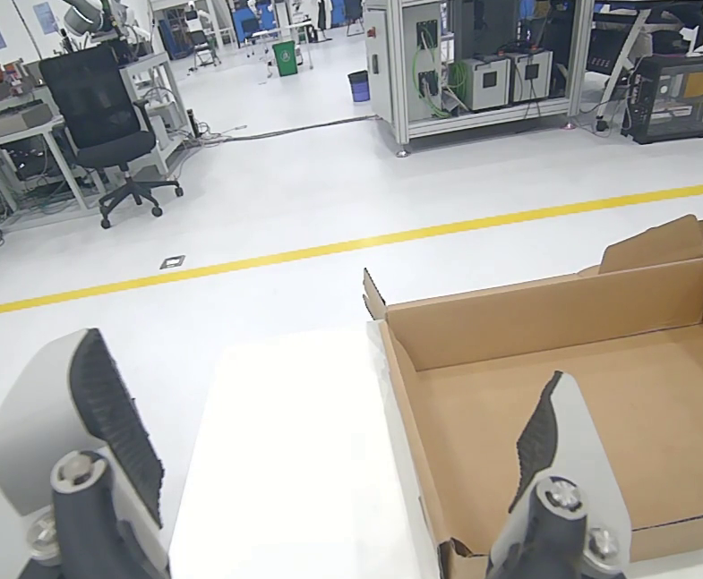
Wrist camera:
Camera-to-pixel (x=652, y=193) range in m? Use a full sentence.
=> In this image, the depth of pixel (x=652, y=193) is roughly 2.27 m.
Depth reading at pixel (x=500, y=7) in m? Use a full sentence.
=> Pixel (x=500, y=7) is at a depth of 3.39 m.
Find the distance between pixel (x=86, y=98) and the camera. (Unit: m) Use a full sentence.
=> From the lens, pixel (x=86, y=98) is about 2.70 m away.
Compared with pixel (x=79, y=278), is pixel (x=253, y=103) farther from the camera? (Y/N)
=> Y
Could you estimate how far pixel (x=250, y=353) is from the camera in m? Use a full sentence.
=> In this image, the depth of pixel (x=250, y=353) is roughly 0.49 m.
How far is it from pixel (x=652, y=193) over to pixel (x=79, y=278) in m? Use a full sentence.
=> From pixel (x=652, y=193) to pixel (x=79, y=278) it is 3.07 m.
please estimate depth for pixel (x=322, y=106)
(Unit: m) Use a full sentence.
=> The z-distance from the camera to pixel (x=322, y=106) is 4.44 m.
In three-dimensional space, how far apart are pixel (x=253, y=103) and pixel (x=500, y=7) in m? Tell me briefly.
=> Straight-line distance, pixel (x=253, y=103) to pixel (x=500, y=7): 2.61 m.
